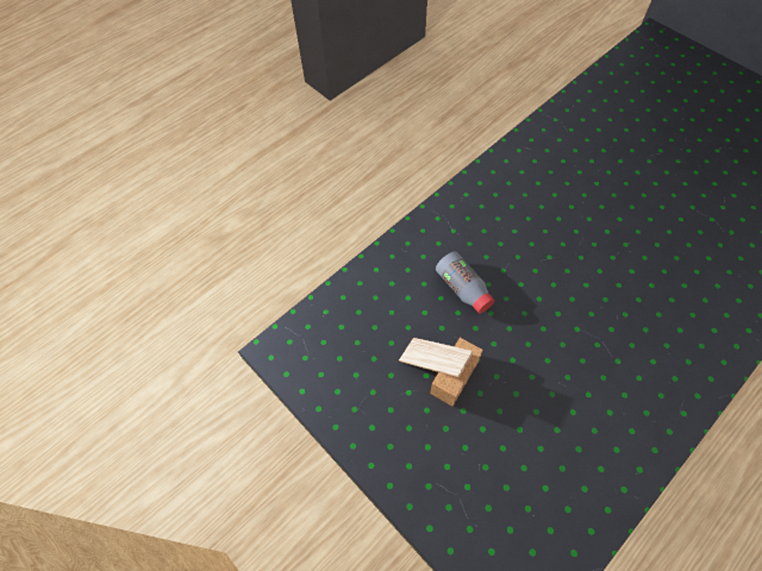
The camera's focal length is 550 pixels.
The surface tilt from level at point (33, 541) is 90°.
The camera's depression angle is 61°.
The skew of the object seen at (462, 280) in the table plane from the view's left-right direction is 55°.
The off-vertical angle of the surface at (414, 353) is 55°.
